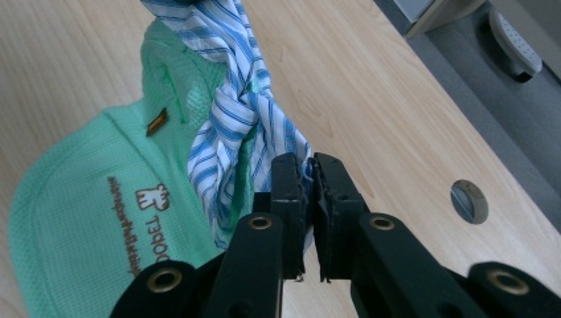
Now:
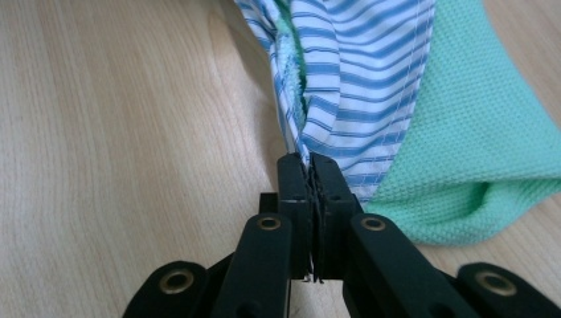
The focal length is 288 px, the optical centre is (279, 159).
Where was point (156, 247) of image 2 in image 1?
out of view
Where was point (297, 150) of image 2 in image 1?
on the gripper
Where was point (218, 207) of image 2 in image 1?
out of view
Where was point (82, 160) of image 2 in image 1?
out of view
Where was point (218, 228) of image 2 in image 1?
out of view
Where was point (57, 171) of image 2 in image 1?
out of view
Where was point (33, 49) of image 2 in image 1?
out of view
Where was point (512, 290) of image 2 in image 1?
on the gripper
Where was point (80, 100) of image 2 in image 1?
out of view
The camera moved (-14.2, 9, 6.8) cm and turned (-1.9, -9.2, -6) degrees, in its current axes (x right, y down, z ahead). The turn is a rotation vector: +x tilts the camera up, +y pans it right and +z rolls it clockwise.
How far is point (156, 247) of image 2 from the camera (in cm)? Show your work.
Match in image 1: out of view, so can't triangulate
Depth by eye ≈ 10.7 cm
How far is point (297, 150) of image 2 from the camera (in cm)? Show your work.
Match in image 1: it moves with the camera, so can't triangulate
Depth by eye ≈ 9.8 cm
